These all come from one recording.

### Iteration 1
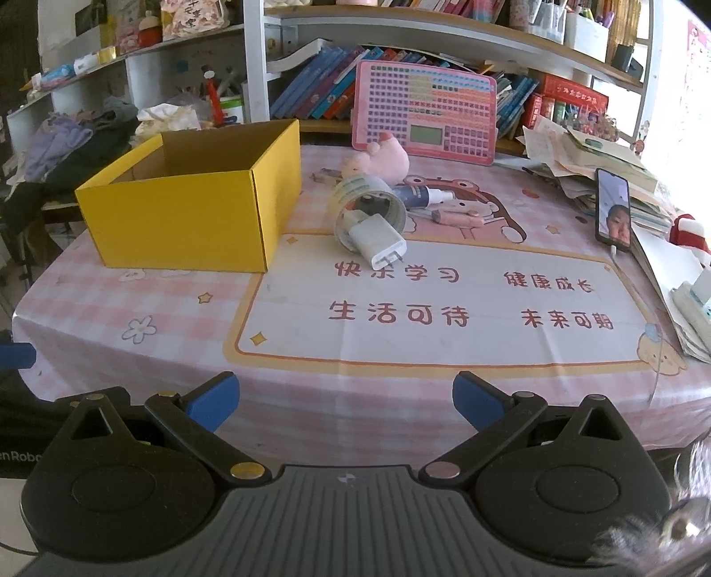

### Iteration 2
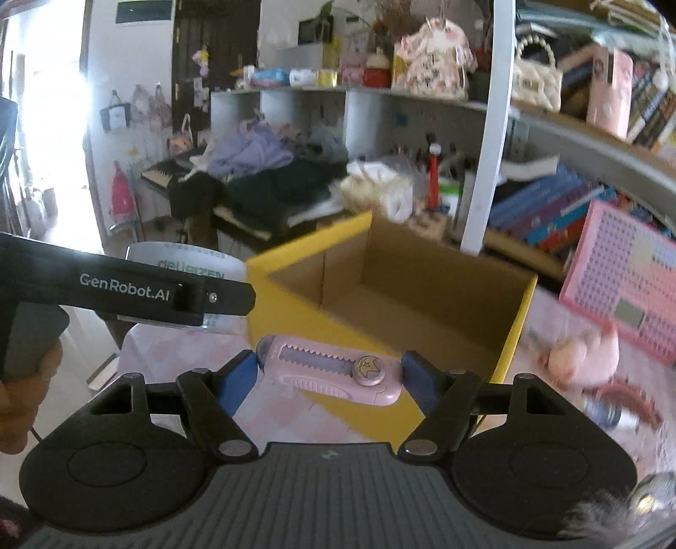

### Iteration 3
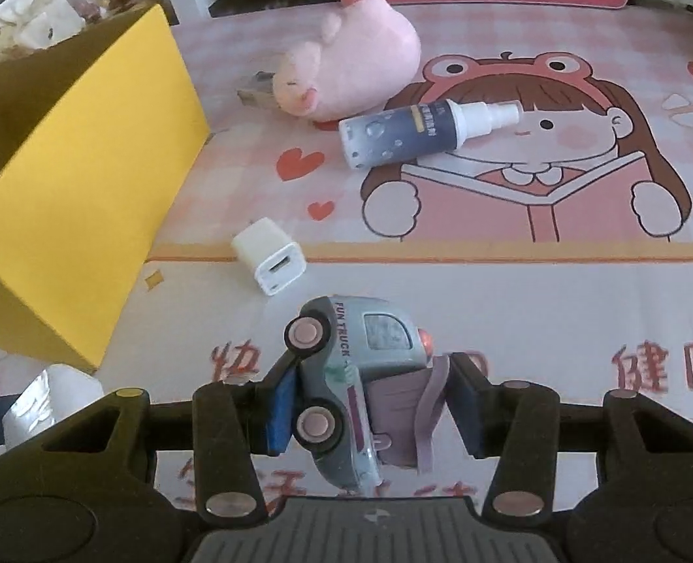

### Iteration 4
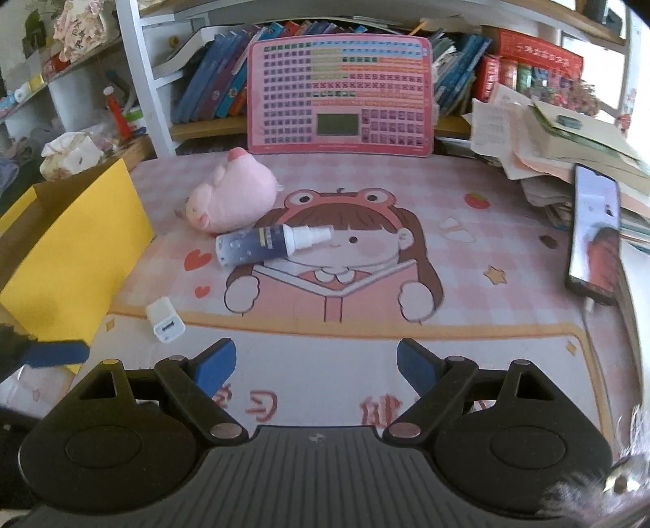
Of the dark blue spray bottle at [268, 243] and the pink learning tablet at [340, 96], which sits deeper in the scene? pink learning tablet
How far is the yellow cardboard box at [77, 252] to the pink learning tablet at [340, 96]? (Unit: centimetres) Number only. 44.2
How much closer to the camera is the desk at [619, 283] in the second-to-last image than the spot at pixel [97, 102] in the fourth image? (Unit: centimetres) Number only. 46.1
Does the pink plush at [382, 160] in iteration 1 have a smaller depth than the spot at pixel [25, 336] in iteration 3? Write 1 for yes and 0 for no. 0
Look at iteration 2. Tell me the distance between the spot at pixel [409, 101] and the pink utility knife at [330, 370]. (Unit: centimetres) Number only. 99.5
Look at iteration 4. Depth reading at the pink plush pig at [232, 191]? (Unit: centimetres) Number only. 31.0
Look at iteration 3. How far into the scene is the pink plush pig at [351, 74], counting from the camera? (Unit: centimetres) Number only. 30.6
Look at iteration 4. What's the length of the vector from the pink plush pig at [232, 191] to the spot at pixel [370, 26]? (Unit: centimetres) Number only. 40.6
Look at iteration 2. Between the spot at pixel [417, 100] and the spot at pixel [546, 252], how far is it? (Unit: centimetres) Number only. 61.4
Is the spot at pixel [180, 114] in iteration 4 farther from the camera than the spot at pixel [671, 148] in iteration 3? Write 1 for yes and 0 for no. 1
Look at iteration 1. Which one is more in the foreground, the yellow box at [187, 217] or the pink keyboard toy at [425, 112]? yellow box
